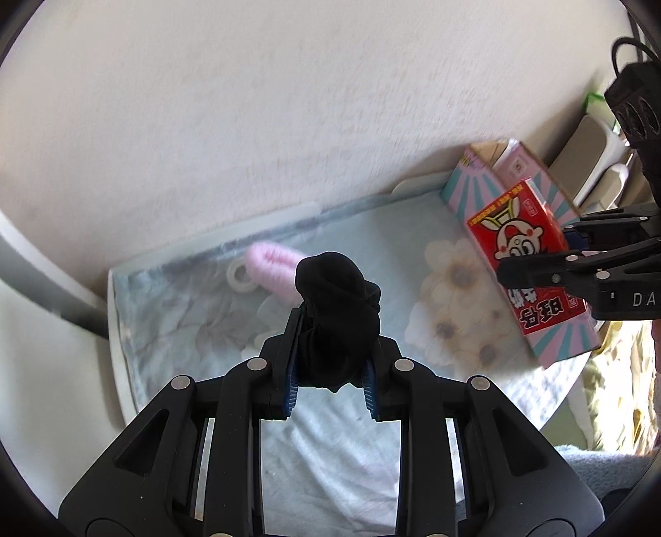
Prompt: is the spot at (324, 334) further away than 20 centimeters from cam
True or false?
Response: False.

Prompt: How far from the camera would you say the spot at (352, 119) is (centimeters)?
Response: 21.1 centimeters.

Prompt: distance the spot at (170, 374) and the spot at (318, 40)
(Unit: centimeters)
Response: 34.3 centimeters.

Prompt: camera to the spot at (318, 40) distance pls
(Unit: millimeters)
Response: 132 millimeters.

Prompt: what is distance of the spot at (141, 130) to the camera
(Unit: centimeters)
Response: 13.0 centimeters.

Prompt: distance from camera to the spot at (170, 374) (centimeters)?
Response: 21.9 centimeters.

